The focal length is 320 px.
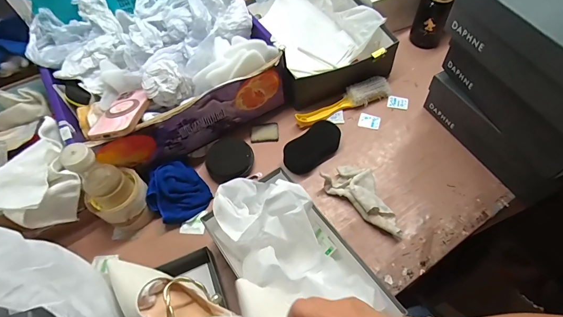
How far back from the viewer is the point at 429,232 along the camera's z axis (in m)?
0.553

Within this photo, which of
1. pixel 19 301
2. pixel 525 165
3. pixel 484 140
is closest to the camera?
pixel 19 301

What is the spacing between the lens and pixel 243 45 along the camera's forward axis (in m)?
0.599

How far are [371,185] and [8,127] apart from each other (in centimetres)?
71.9

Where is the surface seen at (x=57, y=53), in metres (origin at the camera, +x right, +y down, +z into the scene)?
(-0.414, -0.196, 0.644)

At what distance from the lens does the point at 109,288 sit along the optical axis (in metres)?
0.491

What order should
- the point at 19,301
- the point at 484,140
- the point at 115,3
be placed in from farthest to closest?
the point at 115,3, the point at 484,140, the point at 19,301

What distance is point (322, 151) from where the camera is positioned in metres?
0.654

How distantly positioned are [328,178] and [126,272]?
1.185 ft

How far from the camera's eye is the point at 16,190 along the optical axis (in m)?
0.526

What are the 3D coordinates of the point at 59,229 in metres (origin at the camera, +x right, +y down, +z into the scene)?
(-0.378, 0.122, 0.586)

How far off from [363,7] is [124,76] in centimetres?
52.9

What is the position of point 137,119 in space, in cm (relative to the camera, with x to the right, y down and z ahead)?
(-23.9, -6.4, 56.8)

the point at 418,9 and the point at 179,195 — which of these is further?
the point at 418,9

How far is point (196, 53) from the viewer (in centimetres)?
60.1

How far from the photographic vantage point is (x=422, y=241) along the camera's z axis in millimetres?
546

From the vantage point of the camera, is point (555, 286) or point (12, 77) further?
point (555, 286)

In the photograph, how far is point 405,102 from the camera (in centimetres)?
71.6

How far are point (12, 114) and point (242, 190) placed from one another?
501mm

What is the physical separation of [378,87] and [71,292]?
651 mm

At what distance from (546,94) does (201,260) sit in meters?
0.575

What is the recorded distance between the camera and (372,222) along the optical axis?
22.18 inches

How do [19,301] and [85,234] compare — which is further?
[85,234]
